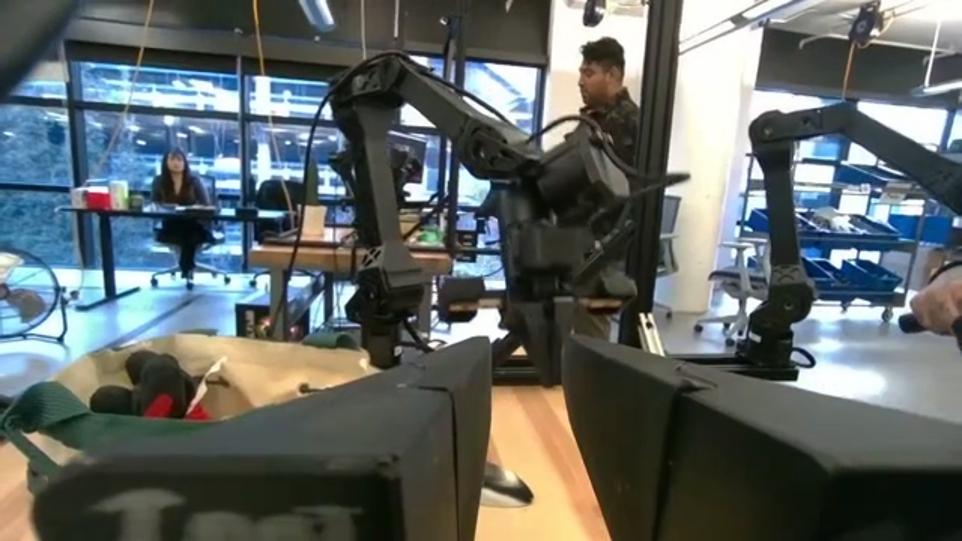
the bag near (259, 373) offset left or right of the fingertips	Left by 6.9 in.
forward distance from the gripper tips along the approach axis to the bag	8.4 in.
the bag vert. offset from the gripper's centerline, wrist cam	Down by 5.3 in.
